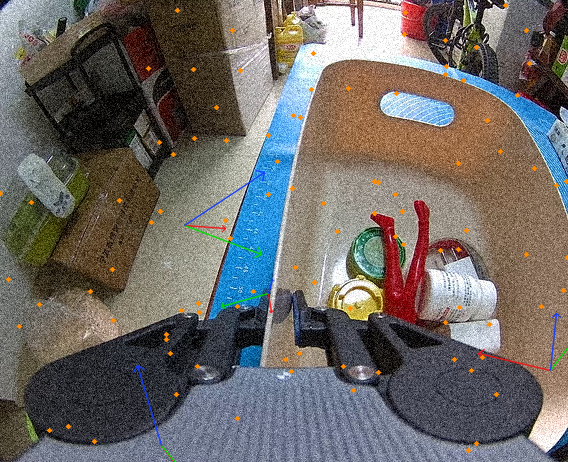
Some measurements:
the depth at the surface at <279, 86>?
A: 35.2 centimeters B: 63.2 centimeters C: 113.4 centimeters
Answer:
C: 113.4 centimeters
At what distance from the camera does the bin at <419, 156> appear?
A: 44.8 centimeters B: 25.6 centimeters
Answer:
B: 25.6 centimeters
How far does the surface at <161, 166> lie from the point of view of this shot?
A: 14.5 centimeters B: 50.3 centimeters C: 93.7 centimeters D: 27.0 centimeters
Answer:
C: 93.7 centimeters
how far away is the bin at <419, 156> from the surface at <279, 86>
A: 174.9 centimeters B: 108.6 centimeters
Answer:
B: 108.6 centimeters
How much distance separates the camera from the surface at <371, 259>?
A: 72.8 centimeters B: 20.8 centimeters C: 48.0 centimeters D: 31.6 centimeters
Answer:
B: 20.8 centimeters
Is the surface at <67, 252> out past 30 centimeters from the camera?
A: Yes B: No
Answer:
A: Yes
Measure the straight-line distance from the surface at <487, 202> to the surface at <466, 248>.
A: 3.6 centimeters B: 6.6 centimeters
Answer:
B: 6.6 centimeters
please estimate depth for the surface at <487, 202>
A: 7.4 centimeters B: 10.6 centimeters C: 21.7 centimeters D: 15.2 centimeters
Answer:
C: 21.7 centimeters
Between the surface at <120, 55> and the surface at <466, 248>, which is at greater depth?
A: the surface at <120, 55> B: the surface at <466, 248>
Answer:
A: the surface at <120, 55>
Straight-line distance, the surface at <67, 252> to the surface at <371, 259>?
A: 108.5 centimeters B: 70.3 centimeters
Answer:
B: 70.3 centimeters
